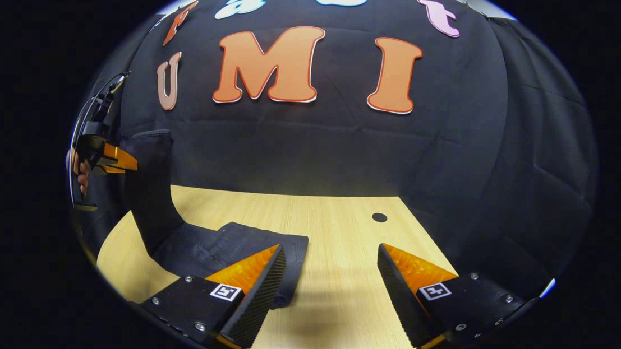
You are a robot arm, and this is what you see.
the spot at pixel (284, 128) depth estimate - 21.6 inches.
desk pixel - (333, 219)
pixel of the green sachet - Not visible.
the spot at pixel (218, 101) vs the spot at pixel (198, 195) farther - The spot at pixel (198, 195).
